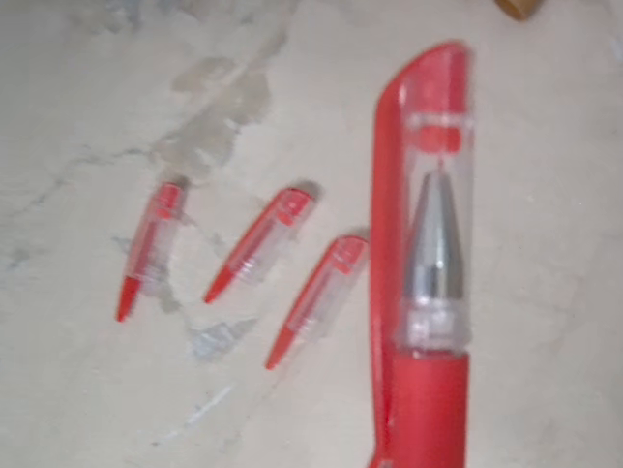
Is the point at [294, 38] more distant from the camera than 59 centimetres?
No.

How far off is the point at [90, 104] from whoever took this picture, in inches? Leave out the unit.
11.8

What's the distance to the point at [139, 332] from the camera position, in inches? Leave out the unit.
10.2

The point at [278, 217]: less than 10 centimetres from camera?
No.

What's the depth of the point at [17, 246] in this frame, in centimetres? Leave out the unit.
30.3

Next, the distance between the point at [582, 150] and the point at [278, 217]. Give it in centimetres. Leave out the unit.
10.3

